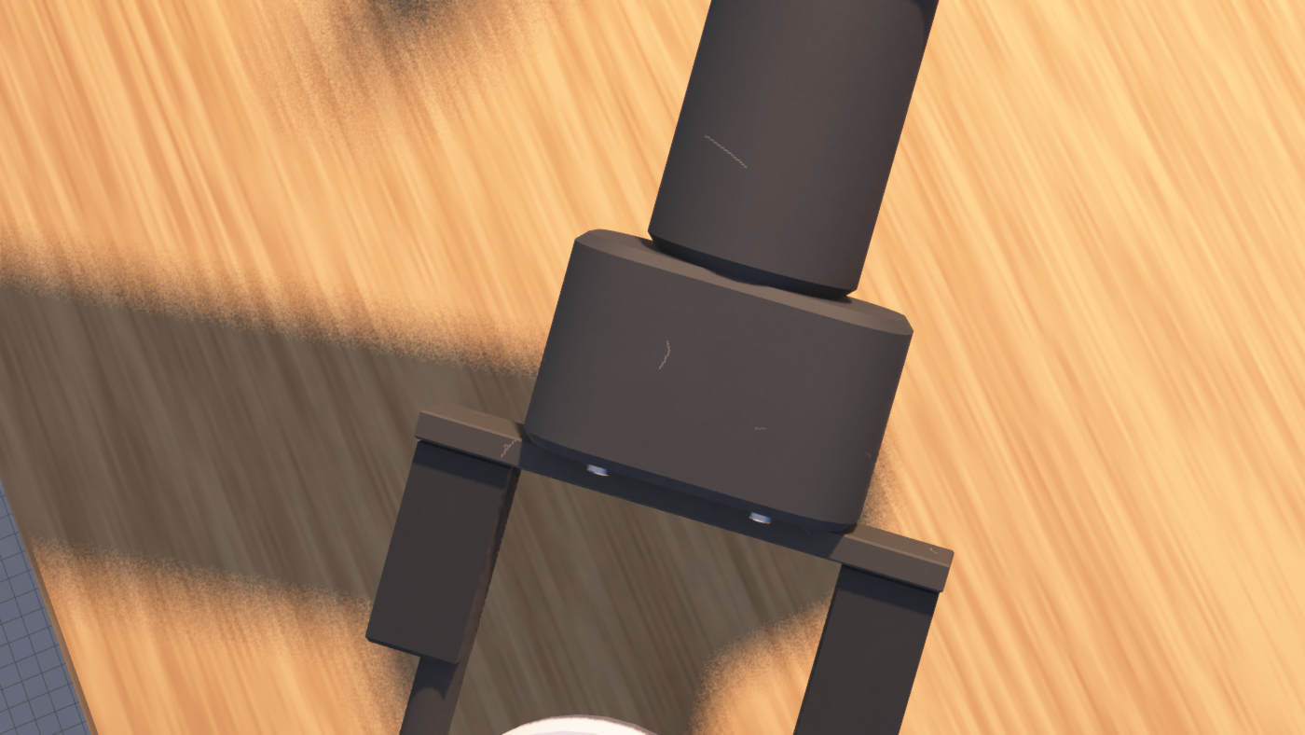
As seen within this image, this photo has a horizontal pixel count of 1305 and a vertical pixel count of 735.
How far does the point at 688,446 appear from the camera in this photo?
63.5cm

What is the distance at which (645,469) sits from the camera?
637mm

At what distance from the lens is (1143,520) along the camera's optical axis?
778mm

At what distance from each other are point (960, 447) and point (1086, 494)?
0.033 m

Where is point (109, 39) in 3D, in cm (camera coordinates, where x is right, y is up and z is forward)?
(-14.1, 8.5, 83.4)

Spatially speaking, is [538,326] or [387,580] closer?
[387,580]

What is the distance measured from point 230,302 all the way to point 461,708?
12.1 centimetres

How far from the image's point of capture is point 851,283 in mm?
644

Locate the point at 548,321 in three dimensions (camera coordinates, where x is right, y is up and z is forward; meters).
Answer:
(-0.026, 0.012, 0.803)

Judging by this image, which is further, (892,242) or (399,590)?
(892,242)

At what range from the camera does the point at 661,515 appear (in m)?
0.785

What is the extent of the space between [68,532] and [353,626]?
7.6 centimetres

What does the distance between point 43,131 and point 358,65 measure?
0.272ft

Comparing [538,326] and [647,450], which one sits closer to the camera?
[647,450]

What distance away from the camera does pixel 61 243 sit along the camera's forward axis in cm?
81.6

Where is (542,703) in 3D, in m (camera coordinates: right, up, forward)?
(-0.027, -0.081, 0.771)

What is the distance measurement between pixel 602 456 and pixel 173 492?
0.190m

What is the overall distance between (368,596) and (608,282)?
174 mm

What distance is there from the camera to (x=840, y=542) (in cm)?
64.3

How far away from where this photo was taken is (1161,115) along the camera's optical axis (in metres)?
0.812

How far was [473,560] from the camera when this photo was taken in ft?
2.152
